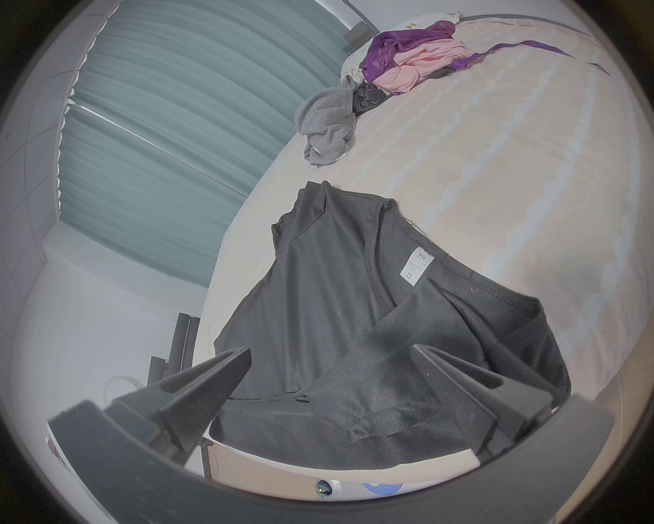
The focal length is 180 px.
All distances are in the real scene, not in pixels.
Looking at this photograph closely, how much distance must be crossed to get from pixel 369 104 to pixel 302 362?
1.813 feet

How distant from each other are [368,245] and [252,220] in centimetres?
65.2

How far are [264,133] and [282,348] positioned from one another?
1.602 m

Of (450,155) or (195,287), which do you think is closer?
(450,155)

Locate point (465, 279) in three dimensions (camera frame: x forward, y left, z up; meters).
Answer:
(0.113, -0.106, -0.013)

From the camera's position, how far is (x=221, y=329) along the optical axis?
0.500 meters

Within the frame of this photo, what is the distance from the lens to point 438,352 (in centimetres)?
7.3

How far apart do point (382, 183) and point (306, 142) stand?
0.597 metres

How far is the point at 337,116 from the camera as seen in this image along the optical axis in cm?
33.8

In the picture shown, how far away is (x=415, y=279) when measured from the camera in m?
0.146

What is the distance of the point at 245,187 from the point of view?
149.0 cm

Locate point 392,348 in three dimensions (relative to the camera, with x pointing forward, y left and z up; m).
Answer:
(0.129, -0.053, -0.070)

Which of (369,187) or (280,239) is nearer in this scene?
(369,187)

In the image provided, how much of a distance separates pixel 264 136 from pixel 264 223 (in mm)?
1182

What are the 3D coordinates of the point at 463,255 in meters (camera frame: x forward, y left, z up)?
(0.121, -0.111, 0.005)

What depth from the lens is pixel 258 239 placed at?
53.0cm

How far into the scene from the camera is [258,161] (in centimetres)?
136.6

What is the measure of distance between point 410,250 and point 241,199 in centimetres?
177.6

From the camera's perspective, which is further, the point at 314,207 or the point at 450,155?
the point at 314,207

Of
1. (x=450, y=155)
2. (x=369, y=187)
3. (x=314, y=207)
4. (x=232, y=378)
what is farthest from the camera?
(x=314, y=207)

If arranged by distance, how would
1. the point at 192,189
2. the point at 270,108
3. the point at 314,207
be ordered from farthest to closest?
the point at 192,189 → the point at 270,108 → the point at 314,207

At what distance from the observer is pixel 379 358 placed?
13.0cm

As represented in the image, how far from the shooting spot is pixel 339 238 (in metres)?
0.237
